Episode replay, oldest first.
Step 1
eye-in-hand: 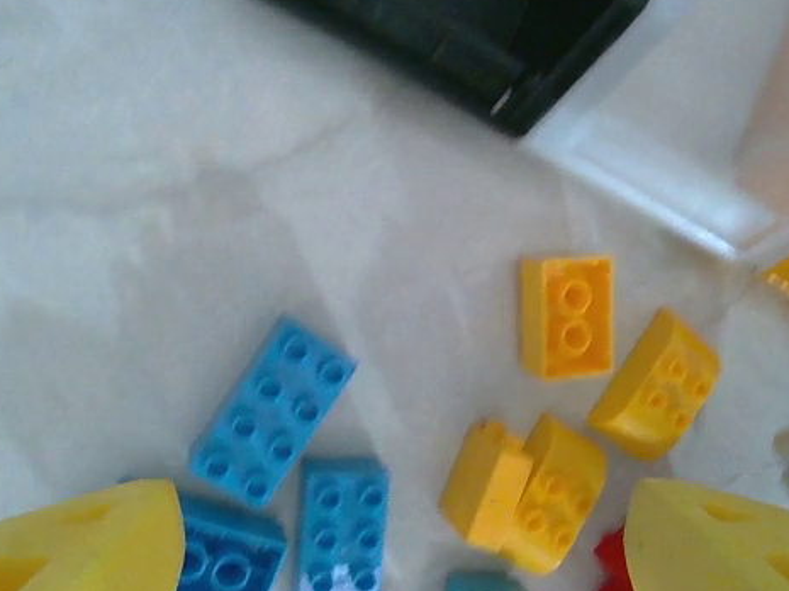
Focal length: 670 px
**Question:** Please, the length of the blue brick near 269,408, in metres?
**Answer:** Measured end to end, the blue brick near 269,408 is approximately 0.064 metres.

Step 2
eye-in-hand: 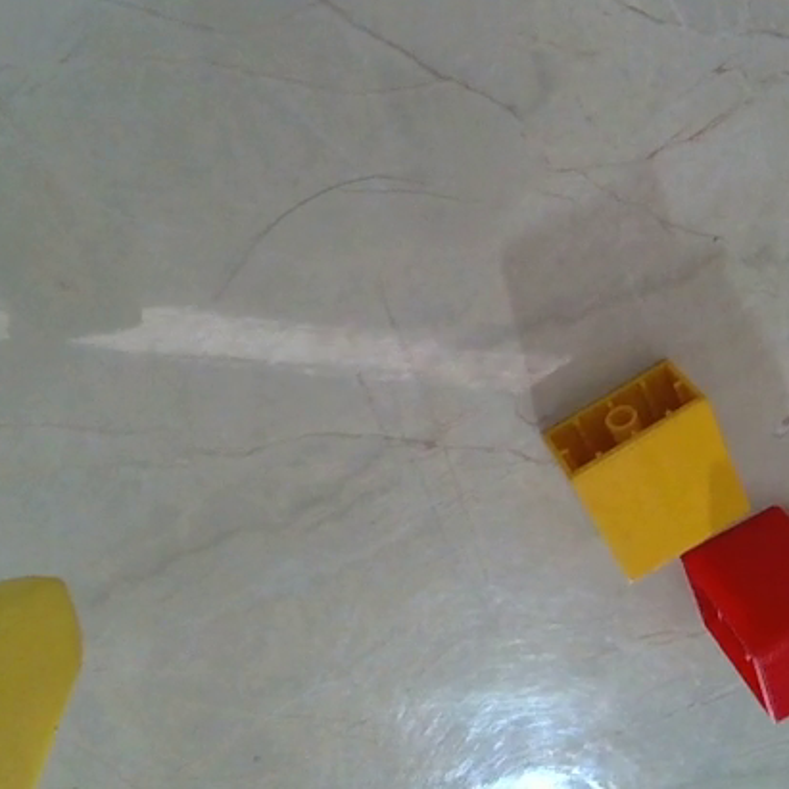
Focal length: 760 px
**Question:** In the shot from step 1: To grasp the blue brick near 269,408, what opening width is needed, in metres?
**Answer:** The estimated width of the blue brick near 269,408 is 0.033 metres.

